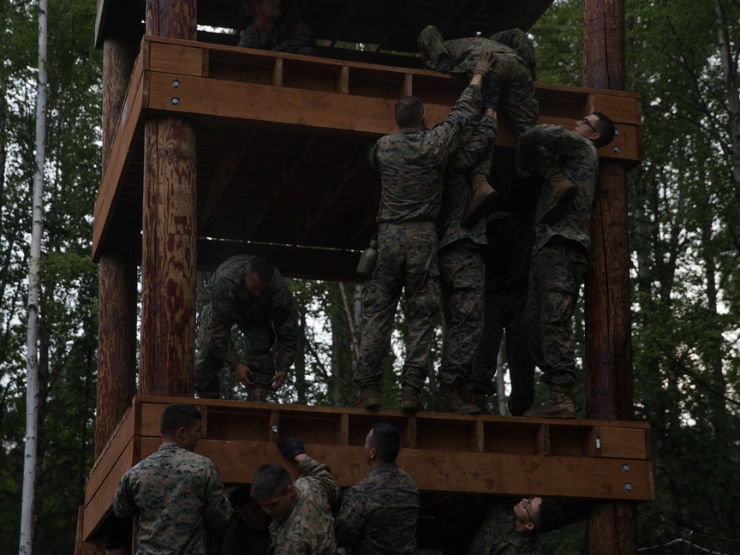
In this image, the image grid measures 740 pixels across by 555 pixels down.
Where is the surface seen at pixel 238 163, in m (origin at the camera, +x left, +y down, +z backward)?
(1.22, -1.06, -11.12)

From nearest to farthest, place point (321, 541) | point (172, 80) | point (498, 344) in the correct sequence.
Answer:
point (321, 541) → point (172, 80) → point (498, 344)

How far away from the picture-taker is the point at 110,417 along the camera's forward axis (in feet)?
40.6

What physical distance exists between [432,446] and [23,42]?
23573 millimetres

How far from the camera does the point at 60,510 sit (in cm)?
3162

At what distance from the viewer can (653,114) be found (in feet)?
95.3

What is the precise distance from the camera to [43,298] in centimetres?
3067

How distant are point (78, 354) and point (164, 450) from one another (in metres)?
24.5

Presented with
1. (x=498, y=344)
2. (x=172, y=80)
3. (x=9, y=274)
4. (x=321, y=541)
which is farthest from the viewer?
(x=9, y=274)

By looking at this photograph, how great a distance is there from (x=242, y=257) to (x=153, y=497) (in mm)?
3743

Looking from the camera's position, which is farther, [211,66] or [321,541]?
[211,66]

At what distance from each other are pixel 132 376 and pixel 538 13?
6070 mm

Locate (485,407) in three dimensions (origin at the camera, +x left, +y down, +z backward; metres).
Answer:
(-1.05, 1.19, -10.92)

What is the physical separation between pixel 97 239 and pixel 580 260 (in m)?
5.40

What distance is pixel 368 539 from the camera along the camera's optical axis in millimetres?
8349

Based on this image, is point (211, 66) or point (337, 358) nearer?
point (211, 66)

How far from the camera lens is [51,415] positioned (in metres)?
32.0

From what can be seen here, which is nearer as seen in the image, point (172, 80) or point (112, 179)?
point (172, 80)

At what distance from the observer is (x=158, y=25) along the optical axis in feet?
32.0

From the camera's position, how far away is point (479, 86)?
10.1 meters

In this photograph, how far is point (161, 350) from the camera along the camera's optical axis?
8.96 m

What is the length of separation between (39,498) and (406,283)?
75.8ft

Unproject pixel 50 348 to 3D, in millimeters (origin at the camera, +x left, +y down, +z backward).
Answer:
(8964, 1980, -33570)
